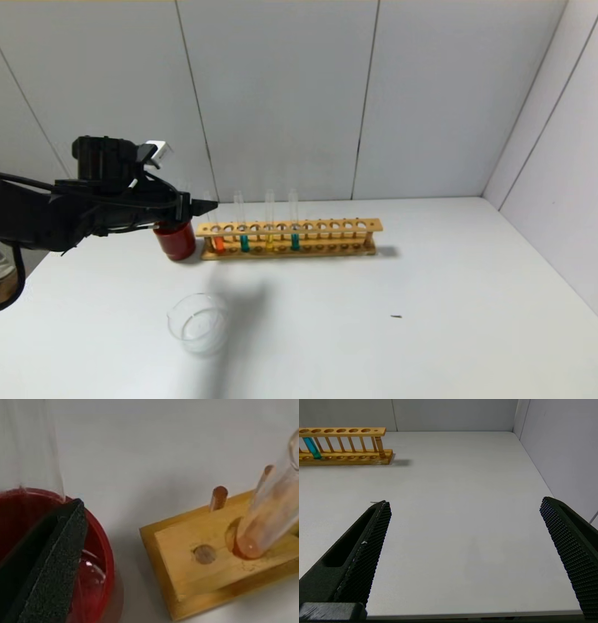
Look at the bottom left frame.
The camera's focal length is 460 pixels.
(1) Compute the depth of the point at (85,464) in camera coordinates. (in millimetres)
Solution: 331 mm
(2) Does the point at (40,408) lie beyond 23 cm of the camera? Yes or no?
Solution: yes
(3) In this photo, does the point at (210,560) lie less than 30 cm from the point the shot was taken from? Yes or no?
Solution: yes
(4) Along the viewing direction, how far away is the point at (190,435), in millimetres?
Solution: 334 mm
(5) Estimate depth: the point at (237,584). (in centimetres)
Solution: 27.9 cm
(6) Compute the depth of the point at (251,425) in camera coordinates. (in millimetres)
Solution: 334 mm
